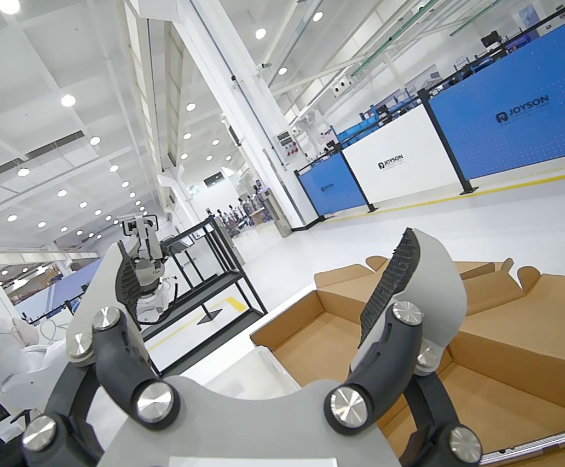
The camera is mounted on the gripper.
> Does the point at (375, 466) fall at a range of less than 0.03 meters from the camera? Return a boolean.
False
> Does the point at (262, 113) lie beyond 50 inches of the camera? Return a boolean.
True
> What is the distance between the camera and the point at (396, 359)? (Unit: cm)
About 7.1 centimeters.
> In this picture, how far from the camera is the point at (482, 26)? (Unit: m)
About 3.517 meters from the camera.
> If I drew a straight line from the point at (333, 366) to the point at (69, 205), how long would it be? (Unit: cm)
Around 674.1 centimeters, point to point.
